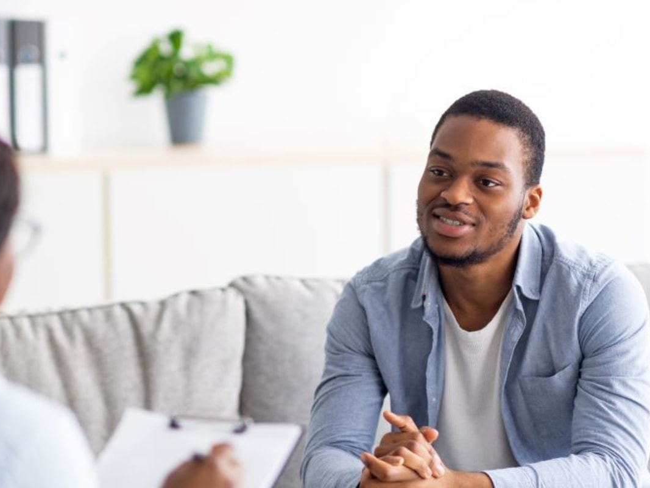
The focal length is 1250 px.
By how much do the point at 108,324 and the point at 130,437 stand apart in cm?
85

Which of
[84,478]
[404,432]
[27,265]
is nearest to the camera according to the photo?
[84,478]

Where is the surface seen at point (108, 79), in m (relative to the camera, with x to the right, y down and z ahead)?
(-0.61, -0.46, 3.55)

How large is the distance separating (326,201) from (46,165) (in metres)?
0.73

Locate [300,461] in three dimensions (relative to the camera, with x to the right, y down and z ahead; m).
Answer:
(-0.04, 0.39, 2.24)

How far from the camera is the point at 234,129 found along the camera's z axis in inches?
144

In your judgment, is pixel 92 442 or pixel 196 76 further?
pixel 196 76

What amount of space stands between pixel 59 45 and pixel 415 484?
1.87 meters

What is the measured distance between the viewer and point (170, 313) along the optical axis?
2208mm

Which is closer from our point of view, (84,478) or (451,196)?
(84,478)

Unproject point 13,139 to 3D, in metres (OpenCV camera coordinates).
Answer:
(-0.79, -0.26, 3.18)

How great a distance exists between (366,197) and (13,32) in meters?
1.00

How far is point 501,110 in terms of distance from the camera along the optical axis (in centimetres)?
193

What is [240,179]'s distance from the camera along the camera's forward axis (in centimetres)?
325

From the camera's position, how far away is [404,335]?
2.00 metres

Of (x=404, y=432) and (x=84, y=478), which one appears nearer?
(x=84, y=478)

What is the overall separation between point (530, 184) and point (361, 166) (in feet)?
4.53

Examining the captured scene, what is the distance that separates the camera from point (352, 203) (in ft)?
11.0

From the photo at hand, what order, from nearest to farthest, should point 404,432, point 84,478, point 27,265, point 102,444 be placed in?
1. point 84,478
2. point 404,432
3. point 102,444
4. point 27,265

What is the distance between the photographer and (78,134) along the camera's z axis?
3.32 meters

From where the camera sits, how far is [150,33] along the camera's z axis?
11.7 ft

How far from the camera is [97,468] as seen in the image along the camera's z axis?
135 cm

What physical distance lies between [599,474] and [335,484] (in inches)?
15.1
